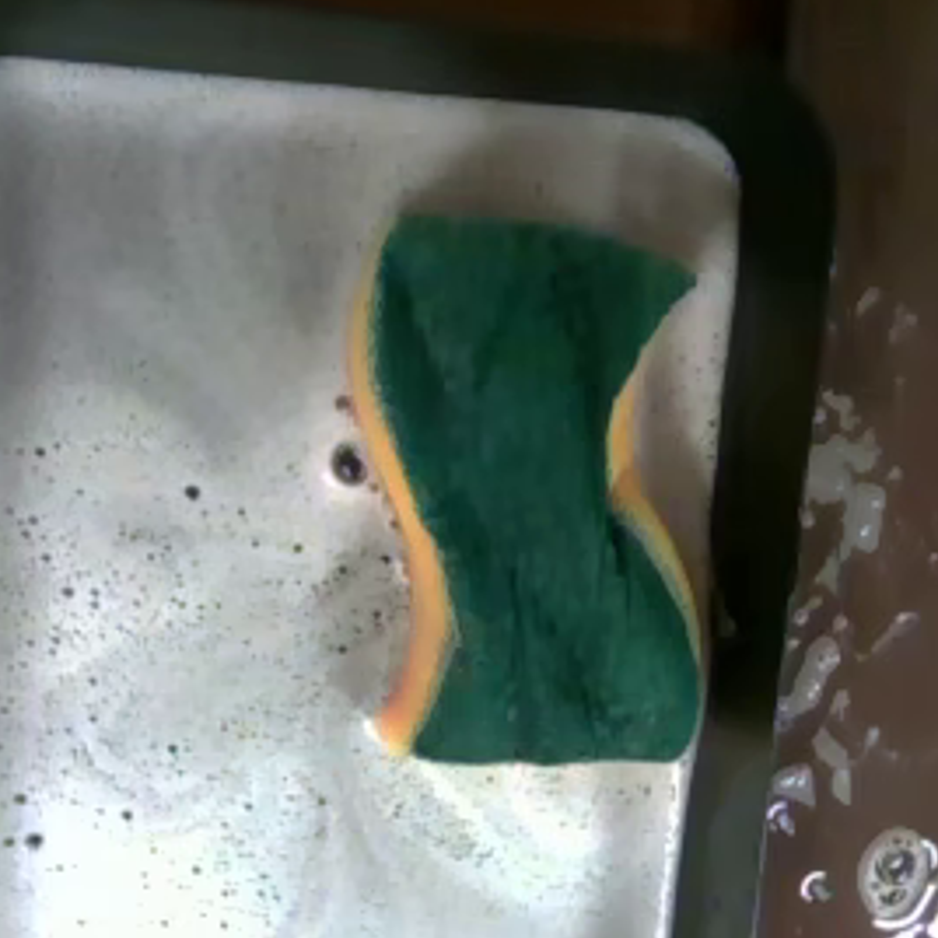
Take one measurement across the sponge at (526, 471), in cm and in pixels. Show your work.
Real span ≈ 11.5 cm
Edge pixels: (520, 222), (534, 761)
Apparent span = sqrt((534 - 520)^2 + (761 - 222)^2) = 539 px
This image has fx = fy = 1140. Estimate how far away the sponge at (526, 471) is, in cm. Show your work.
Distance = focal length * real span / apparent span = 1140 * 11.5 / 539 = 24.3 cm
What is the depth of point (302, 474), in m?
0.256
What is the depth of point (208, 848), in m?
0.266
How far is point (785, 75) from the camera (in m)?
0.252
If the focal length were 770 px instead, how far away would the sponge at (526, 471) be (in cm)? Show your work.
Distance = focal length * real span / apparent span = 770 * 11.5 / 539 = 16.4 cm
